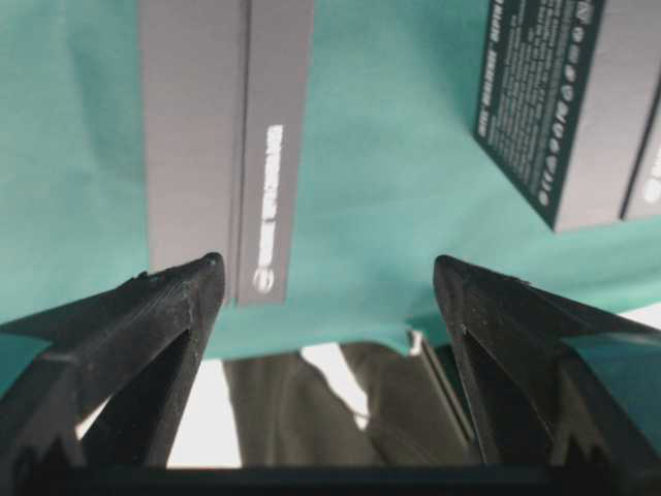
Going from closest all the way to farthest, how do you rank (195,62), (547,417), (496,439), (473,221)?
(547,417)
(496,439)
(195,62)
(473,221)

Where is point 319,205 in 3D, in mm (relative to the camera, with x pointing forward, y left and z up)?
(365, 0, 21)

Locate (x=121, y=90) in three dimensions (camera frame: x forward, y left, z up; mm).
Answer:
(302, 91, 70)

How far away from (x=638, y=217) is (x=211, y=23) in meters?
0.21

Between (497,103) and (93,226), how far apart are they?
0.706 ft

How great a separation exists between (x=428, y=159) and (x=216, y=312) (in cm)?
22.0

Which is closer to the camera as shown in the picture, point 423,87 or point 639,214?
point 639,214

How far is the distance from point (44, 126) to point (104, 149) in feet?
0.09

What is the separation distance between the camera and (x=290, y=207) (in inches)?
9.97

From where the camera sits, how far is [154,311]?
0.12m

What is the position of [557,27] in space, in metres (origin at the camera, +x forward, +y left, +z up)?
(0.260, -0.095, 0.086)

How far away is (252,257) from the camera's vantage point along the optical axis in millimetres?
262

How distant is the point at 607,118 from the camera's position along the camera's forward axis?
0.854 feet

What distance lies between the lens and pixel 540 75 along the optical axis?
279mm

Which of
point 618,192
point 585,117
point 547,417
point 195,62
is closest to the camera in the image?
point 547,417

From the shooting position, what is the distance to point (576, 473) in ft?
0.29

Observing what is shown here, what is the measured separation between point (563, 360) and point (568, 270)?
1.224 ft

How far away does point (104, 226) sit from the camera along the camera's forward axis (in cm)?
34.3

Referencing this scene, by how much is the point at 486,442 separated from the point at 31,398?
8.4 cm

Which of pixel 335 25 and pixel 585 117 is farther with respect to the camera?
pixel 335 25

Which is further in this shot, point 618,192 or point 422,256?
point 422,256

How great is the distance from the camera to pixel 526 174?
30.6 cm

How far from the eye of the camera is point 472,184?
381mm
